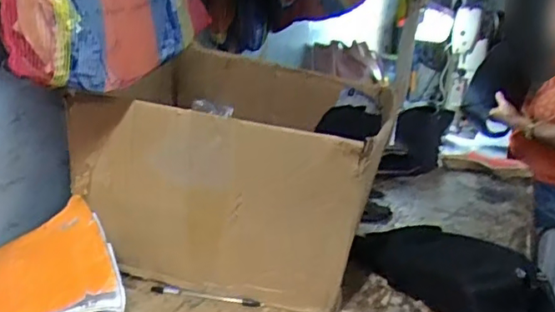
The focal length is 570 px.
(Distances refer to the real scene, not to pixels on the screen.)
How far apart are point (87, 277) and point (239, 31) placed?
56.1 cm

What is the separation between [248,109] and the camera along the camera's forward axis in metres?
0.949

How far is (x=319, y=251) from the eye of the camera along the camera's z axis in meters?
0.667

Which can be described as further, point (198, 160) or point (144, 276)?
point (144, 276)

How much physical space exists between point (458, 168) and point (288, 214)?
2.756 feet

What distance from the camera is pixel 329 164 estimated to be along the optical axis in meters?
0.627

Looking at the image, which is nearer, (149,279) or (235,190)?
(235,190)

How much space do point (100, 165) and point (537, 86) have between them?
4.984 feet

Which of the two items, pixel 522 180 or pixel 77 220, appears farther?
pixel 522 180

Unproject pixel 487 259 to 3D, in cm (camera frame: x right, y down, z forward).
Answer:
(27.0, 13.2, 74.0)

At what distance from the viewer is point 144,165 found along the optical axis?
647mm

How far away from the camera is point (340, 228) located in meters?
0.661

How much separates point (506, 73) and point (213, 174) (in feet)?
4.352

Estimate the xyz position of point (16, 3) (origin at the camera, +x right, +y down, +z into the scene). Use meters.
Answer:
(-0.229, -0.134, 0.500)

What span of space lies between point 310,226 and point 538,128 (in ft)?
3.835

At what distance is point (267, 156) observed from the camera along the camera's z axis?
24.60 inches

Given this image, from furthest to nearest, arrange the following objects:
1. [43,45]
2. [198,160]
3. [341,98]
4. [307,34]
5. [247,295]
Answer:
[307,34], [341,98], [247,295], [198,160], [43,45]

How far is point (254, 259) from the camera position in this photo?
0.675 meters

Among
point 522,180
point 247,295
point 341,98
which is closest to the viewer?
point 247,295

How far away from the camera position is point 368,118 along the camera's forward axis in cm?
92.8

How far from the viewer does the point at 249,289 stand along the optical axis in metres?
0.698

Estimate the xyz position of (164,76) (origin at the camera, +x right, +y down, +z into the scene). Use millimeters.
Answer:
(-155, -109, 785)

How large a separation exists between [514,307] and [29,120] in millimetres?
640
